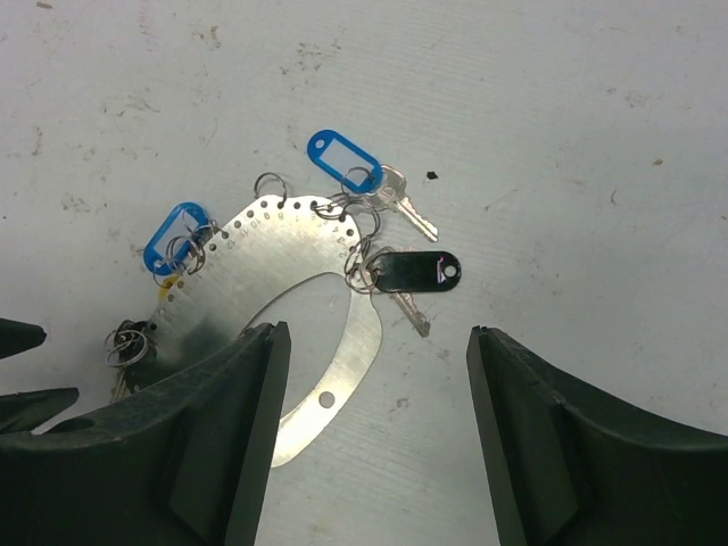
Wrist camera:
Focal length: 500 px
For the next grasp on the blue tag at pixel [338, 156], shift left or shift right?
left
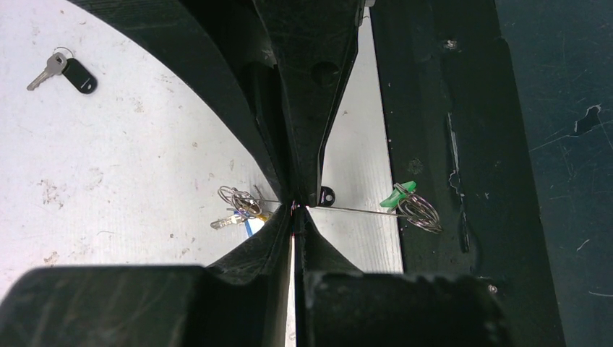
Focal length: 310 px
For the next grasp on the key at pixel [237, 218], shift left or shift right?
left
